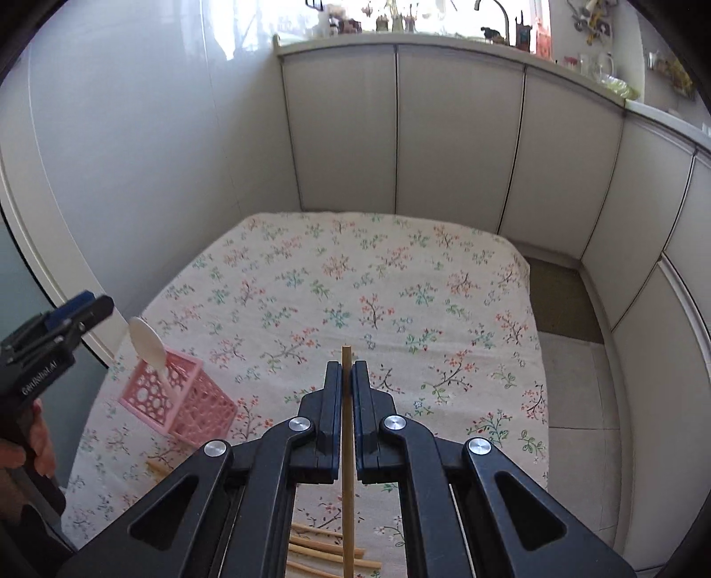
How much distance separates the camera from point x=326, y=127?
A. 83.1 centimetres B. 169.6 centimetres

A

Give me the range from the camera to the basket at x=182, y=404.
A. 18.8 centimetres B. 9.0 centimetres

A

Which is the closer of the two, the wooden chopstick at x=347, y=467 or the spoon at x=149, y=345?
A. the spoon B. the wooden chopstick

B

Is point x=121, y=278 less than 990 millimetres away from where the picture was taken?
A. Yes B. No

A

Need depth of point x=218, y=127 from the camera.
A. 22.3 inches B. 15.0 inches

A

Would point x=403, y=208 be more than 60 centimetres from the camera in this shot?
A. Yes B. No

A

